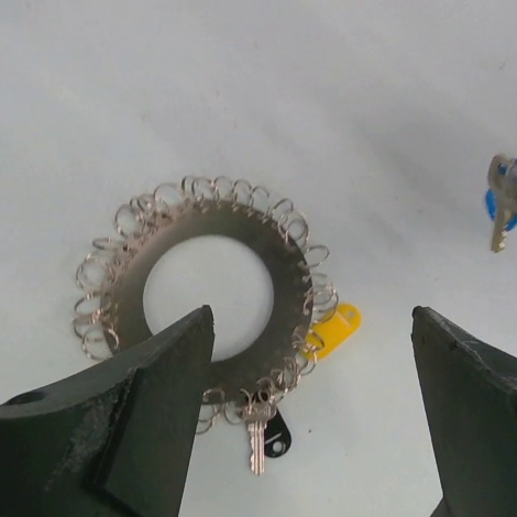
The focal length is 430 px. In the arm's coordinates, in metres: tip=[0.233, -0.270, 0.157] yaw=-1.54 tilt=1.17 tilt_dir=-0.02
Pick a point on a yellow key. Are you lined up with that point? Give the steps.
Yellow key: pixel (334, 330)
Where the gripper would land if lowered vertically: (285, 353)
Error right in the picture ≈ 0.033 m
Error up in the picture ≈ 0.016 m
Picture right, in the arm's axes = (cos(yaw), sin(yaw)) = (cos(-1.54), sin(-1.54)) = (0.031, -1.000)
Picture up, in the arm's axes = (-sin(yaw), cos(yaw)) = (1.000, 0.031)
Move = error right · picture right + error up · picture up = 0.033 · (0.031, -1.000) + 0.016 · (1.000, 0.031) = (0.017, -0.033) m
Target = tip + move = (0.233, -0.270) + (0.017, -0.033) = (0.250, -0.303) m
Distance to move = √(0.017² + (-0.033)²) = 0.037 m
Lined up (within 0.02 m)? 0.037 ≥ 0.02, so no
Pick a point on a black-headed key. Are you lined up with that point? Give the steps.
Black-headed key: pixel (274, 435)
Where the gripper would land if lowered vertically: (285, 353)
Error right in the picture ≈ -0.007 m
Error up in the picture ≈ -0.051 m
Picture right, in the arm's axes = (cos(yaw), sin(yaw)) = (cos(-1.54), sin(-1.54)) = (0.031, -1.000)
Picture up, in the arm's axes = (-sin(yaw), cos(yaw)) = (1.000, 0.031)
Move = error right · picture right + error up · picture up = -0.007 · (0.031, -1.000) + (-0.051) · (1.000, 0.031) = (-0.051, 0.005) m
Target = tip + move = (0.233, -0.270) + (-0.051, 0.005) = (0.182, -0.265) m
Distance to move = √((-0.051)² + 0.005²) = 0.051 m
Lined up (within 0.02 m)? 0.051 ≥ 0.02, so no
